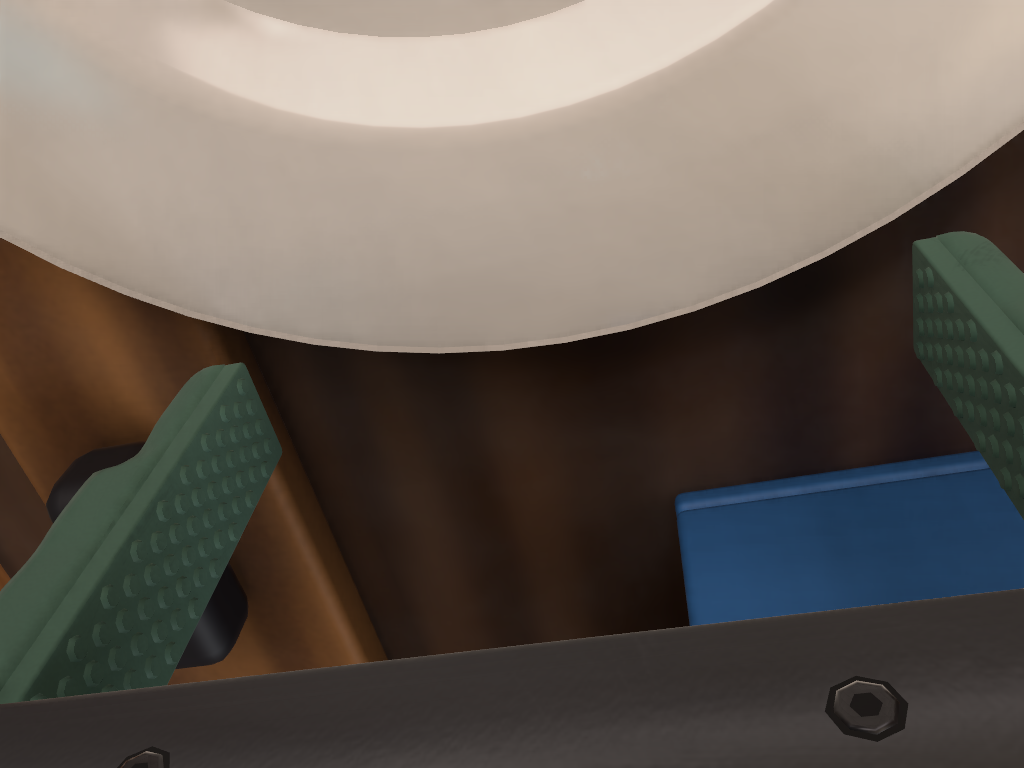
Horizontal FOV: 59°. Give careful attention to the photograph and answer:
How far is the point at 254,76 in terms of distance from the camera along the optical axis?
14.5cm

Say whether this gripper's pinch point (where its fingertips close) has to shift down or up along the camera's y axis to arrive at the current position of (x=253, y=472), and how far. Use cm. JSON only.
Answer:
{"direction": "down", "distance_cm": 2.0}

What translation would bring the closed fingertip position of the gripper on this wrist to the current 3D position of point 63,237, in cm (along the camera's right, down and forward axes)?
(-8.7, -2.1, 0.3)

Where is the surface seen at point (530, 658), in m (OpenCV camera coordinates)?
(0.001, 0.020, 0.066)

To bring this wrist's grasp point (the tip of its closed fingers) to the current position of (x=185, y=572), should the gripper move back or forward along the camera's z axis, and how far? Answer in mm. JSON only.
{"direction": "back", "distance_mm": 24}

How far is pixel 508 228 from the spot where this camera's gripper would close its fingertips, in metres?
0.023

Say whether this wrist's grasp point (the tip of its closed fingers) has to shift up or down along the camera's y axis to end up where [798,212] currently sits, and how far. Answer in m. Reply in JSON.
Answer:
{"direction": "up", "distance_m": 0.023}

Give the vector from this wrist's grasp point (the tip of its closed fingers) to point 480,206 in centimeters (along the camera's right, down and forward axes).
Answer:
(-1.5, -2.5, -0.4)

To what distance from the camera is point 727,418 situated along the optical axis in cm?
18.5

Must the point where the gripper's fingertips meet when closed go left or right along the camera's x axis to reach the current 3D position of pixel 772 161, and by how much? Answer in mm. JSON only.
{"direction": "right", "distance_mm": 31}

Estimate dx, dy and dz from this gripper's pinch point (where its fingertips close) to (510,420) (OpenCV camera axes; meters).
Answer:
(-0.010, 0.013, 0.037)

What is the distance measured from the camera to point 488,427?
19.0cm

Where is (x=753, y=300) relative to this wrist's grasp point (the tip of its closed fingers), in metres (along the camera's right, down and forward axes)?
(0.036, -0.011, 0.018)

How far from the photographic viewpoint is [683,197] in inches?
5.69

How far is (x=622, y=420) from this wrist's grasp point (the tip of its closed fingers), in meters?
0.039

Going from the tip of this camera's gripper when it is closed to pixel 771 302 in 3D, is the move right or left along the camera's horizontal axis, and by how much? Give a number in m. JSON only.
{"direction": "right", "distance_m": 0.040}

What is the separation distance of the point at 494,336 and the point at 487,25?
2.02 inches

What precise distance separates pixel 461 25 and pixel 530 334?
5.2 cm

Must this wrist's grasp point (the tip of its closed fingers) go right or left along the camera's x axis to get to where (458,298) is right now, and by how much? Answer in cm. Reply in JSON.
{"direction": "left", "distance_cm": 1.9}

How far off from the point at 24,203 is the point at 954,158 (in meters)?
0.151
